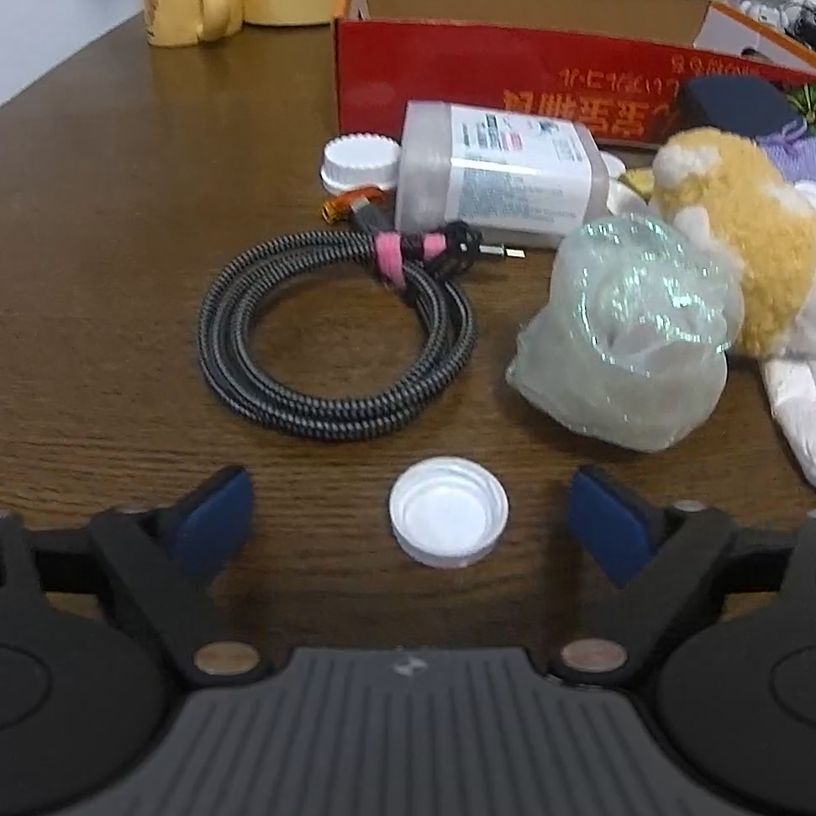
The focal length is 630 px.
<question>For the open red cardboard box at column 586, row 83 to come early in a sideways sweep across the picture, which side should the sweep start on, right or left?</question>
<answer>Right.</answer>
<question>Someone sees this photo reflected in a mirror. Which half, left or right, should they look at to find the part of the open red cardboard box at column 586, row 83?</question>
<answer>Left.</answer>
